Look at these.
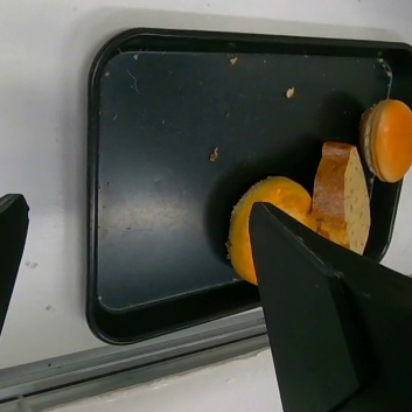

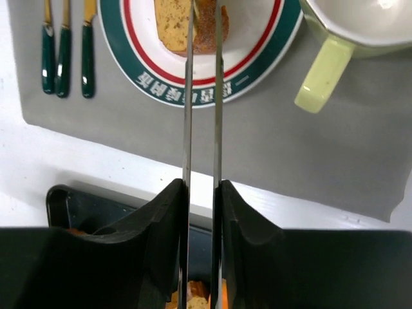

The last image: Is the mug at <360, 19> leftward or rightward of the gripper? The side of the gripper that the mug at <360, 19> is on is the right.
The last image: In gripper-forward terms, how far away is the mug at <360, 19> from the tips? The approach depth from the fingertips to the mug at <360, 19> is about 121 millimetres.
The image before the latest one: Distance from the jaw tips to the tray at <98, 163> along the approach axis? Moving straight along its axis, the tool tip reaches the level of the tray at <98, 163> after 117 millimetres.
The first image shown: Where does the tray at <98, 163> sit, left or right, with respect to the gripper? The side of the gripper that the tray at <98, 163> is on is the left.
